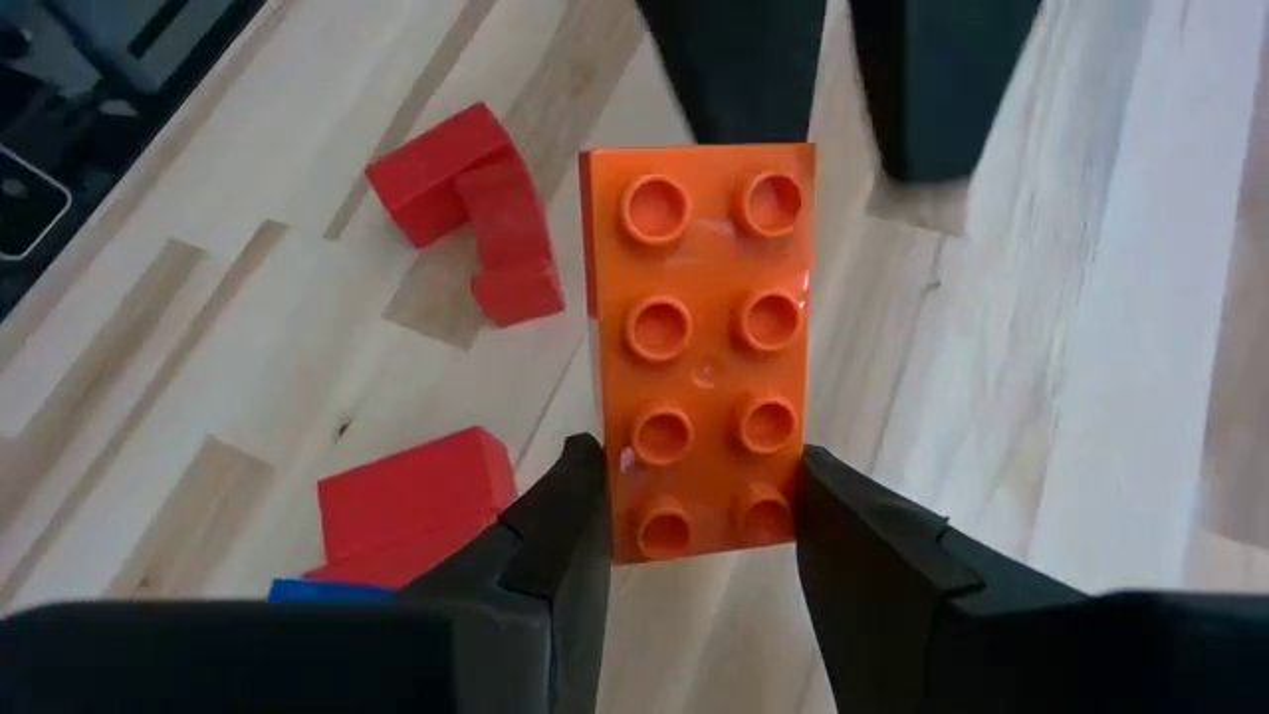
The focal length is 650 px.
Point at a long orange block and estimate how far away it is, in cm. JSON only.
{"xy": [698, 356], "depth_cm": 9.4}
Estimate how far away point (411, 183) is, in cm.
27.1
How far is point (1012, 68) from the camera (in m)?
0.079
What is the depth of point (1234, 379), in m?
0.224
